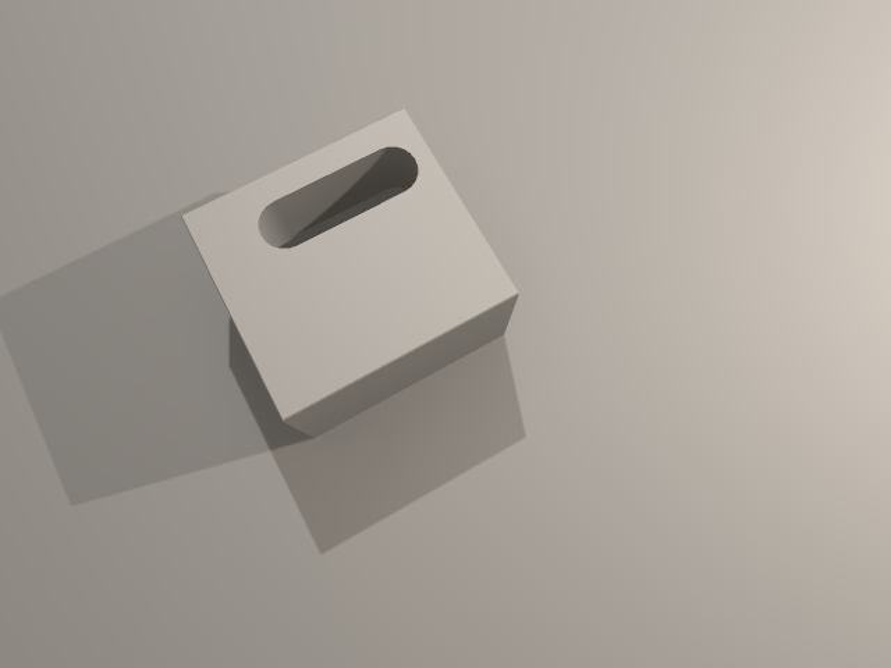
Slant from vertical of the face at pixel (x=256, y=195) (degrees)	90
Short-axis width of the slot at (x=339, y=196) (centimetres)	2.0
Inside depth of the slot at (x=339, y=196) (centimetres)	3.2
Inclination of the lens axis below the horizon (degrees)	75
